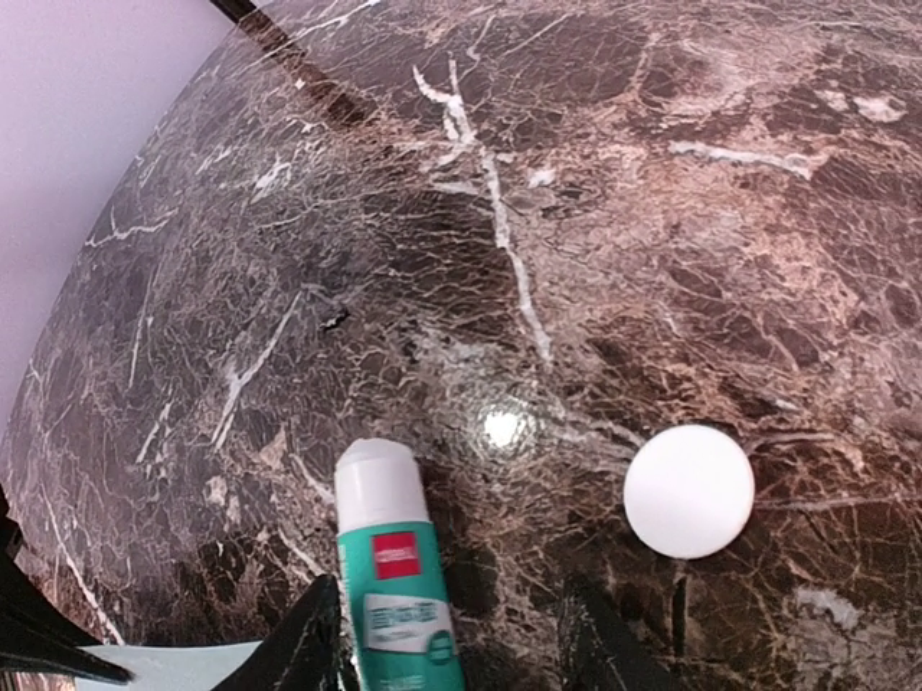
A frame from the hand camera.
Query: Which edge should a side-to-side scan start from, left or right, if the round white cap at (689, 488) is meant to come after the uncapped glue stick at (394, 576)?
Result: left
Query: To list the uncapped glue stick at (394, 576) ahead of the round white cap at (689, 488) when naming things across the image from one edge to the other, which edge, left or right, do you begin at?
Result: left
